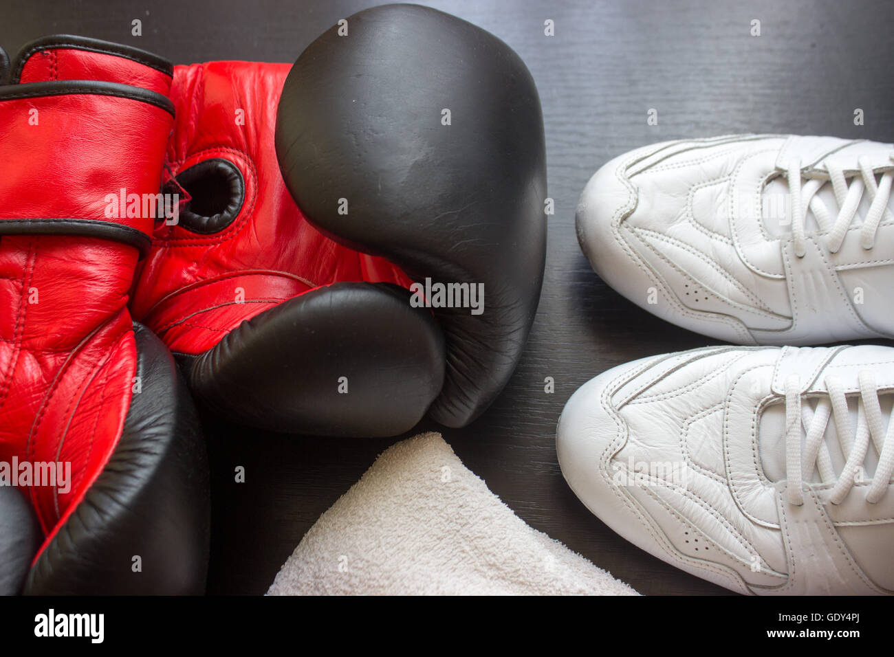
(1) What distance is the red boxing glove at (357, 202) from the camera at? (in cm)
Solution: 26.9 cm from the camera.
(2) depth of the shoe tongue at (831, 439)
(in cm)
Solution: The camera is 33.4 cm from the shoe tongue at (831, 439).
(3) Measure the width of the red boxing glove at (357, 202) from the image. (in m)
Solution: Somewhere near 0.175 m.
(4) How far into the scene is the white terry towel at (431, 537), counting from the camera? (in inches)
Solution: Somewhere near 13.8 in.
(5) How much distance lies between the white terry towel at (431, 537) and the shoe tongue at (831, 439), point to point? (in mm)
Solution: Around 200 mm.
